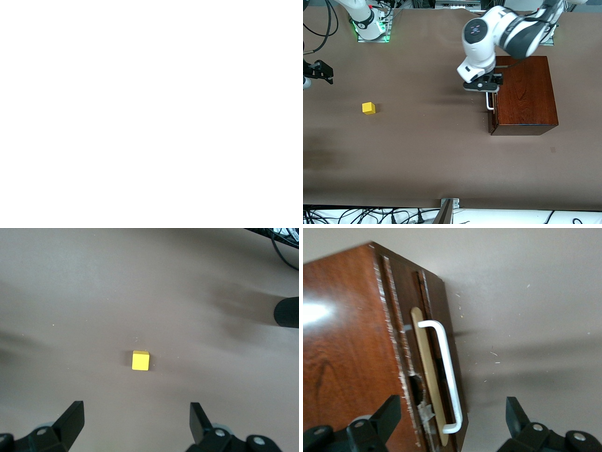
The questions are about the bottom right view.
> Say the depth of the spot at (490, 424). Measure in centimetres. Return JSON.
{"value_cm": 42.0}
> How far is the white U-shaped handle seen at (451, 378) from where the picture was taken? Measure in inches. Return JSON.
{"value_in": 9.7}
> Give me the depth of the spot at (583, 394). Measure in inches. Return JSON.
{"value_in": 14.3}
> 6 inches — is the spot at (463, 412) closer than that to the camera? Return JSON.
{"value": false}
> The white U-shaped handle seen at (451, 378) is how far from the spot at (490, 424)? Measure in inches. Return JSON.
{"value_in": 9.6}
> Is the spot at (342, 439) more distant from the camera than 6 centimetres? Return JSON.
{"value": true}
